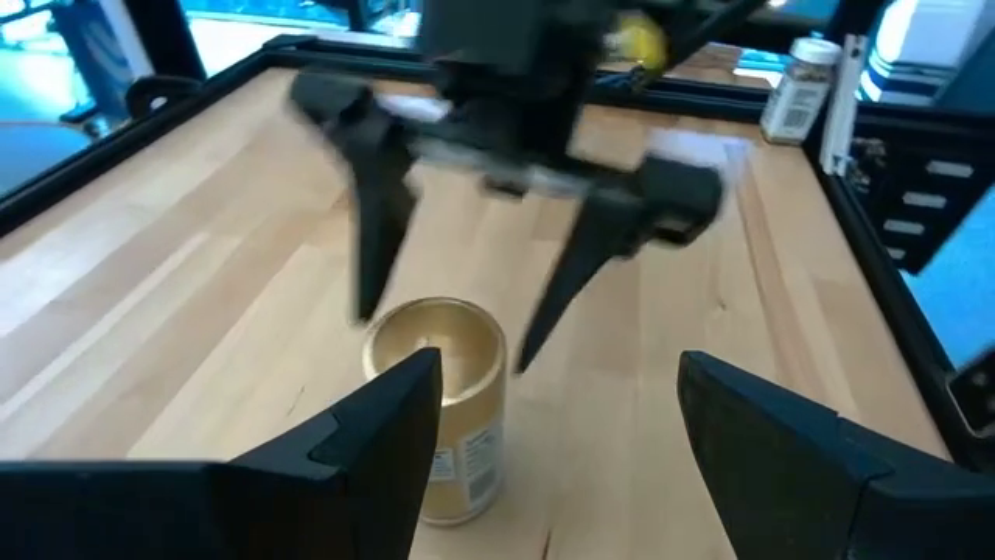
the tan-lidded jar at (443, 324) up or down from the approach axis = down
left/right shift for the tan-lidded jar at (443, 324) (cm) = left: 3.6
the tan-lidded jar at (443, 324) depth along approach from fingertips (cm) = 10.6
